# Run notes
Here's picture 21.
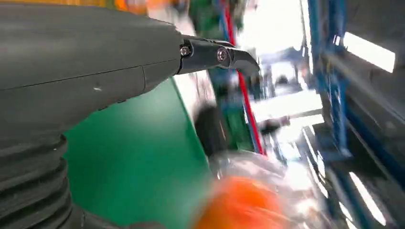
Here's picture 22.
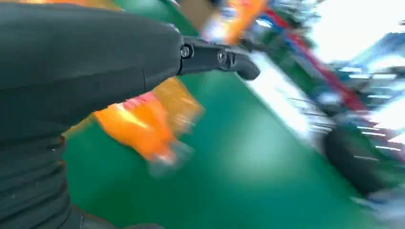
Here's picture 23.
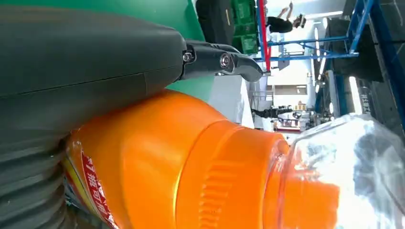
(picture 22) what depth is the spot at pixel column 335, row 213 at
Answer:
about 19.3 in
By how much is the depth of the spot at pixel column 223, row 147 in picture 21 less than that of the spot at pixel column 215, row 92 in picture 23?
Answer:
29.1 in
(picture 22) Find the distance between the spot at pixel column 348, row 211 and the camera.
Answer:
about 21.0 in
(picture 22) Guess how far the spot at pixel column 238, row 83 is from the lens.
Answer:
about 25.8 in
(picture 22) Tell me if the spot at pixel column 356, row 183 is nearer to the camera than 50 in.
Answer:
yes
